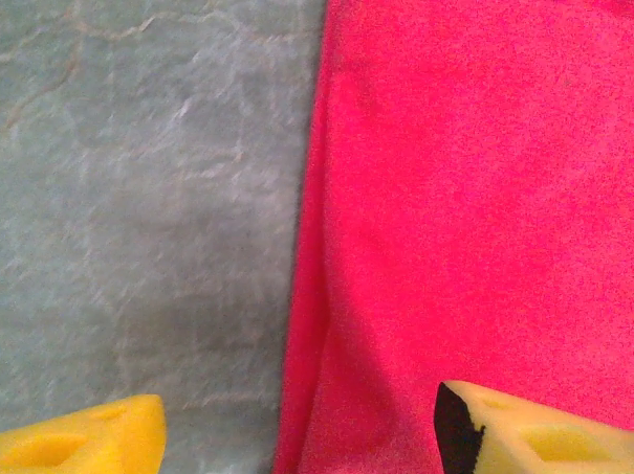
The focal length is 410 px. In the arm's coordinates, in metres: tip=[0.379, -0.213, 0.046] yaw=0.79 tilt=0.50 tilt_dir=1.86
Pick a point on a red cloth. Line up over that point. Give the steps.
Red cloth: at (464, 253)
Going straight down, the gripper lands at: (273, 365)
Gap right in the picture ≈ 0.060 m
Gap up in the picture ≈ 0.033 m
Picture right, in the arm's axes = (cos(yaw), sin(yaw)) = (cos(0.79), sin(0.79)) = (0.704, 0.710)
Picture up, in the arm's axes = (-sin(yaw), cos(yaw)) = (-0.710, 0.704)
Move = gap right × picture right + gap up × picture up = 0.060 × (0.704, 0.710) + 0.033 × (-0.710, 0.704) = (0.019, 0.066) m
New position = tip + move = (0.379, -0.213) + (0.019, 0.066) = (0.398, -0.147) m
Length of the move = √(0.019² + 0.066²) = 0.069 m
Lined up already (within 0.02 m)? 0.069 ≥ 0.02, so no
